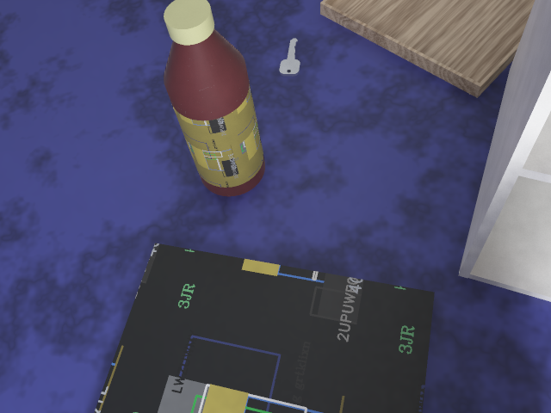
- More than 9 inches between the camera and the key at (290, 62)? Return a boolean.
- True
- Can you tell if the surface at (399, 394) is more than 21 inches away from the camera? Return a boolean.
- False
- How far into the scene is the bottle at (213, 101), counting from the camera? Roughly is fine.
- Approximately 15 inches
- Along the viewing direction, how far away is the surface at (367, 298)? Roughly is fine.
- Approximately 17 inches
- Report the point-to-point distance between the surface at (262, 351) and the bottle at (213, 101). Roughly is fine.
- Approximately 7 inches
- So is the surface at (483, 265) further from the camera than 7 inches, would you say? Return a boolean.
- True
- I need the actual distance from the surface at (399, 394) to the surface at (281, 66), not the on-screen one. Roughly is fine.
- Approximately 13 inches
